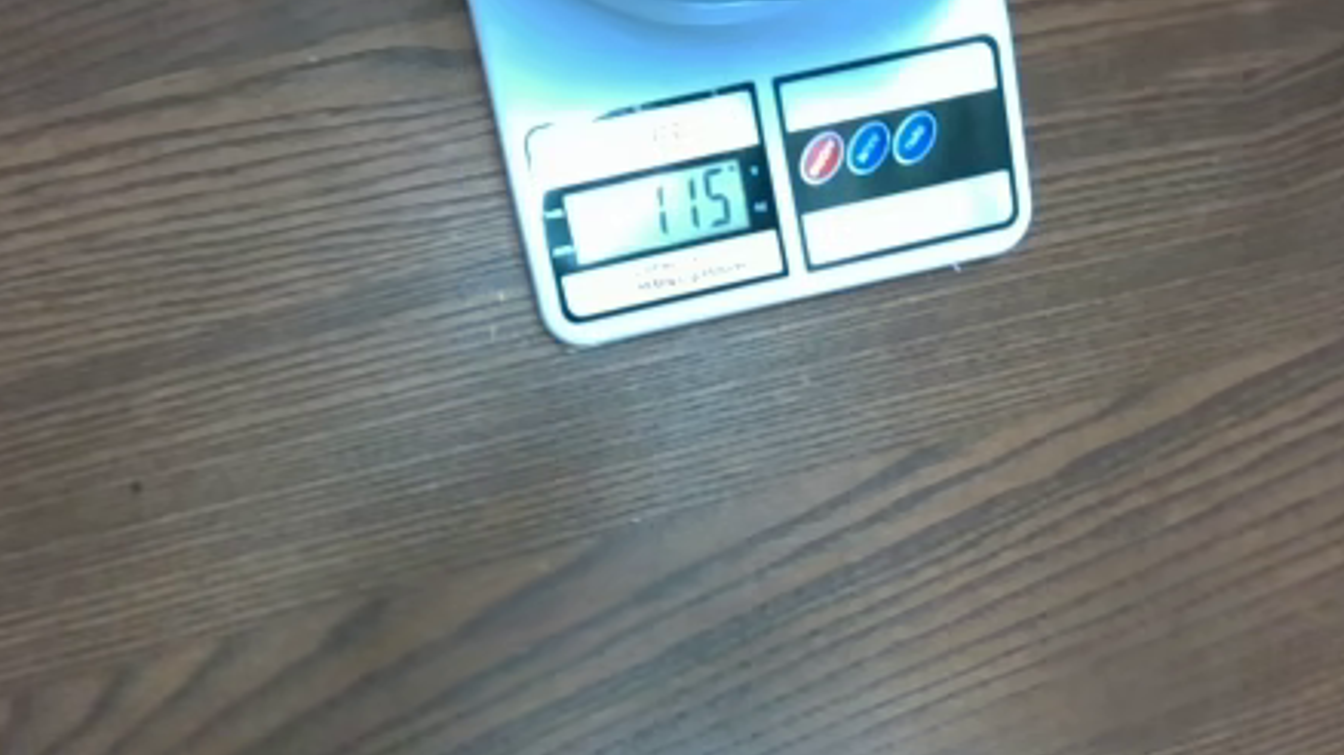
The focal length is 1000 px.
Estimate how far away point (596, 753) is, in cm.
32.1
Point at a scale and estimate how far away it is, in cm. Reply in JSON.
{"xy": [765, 154], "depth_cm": 29.1}
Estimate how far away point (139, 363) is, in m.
0.297
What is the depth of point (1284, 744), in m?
0.344
